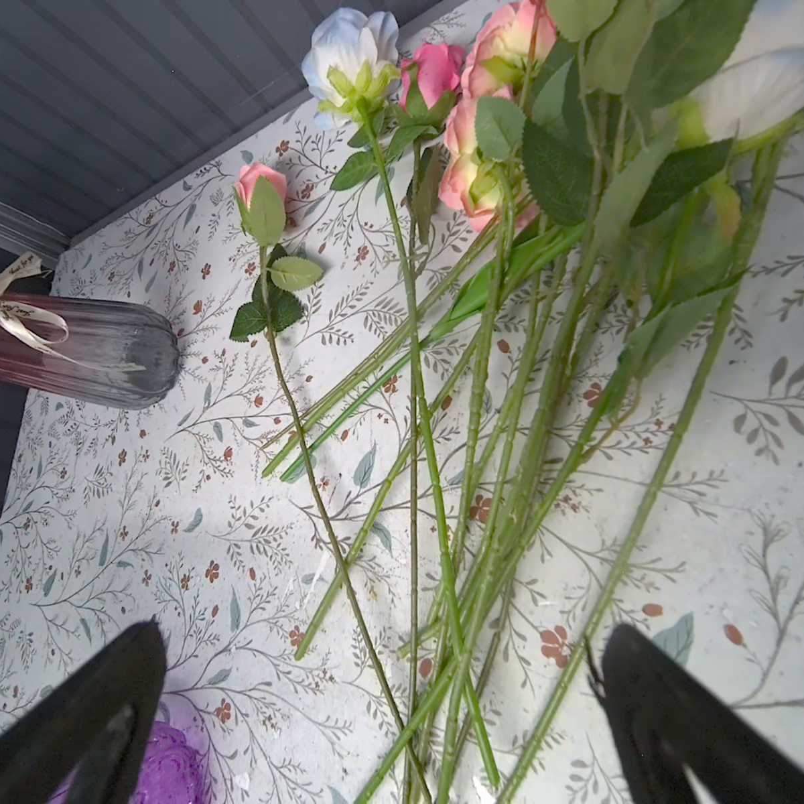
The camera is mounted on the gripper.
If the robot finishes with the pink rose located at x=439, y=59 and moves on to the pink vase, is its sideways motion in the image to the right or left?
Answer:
Left.
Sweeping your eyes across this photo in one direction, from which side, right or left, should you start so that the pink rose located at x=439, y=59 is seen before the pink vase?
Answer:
Right.
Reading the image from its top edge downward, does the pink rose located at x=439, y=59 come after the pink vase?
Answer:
No.
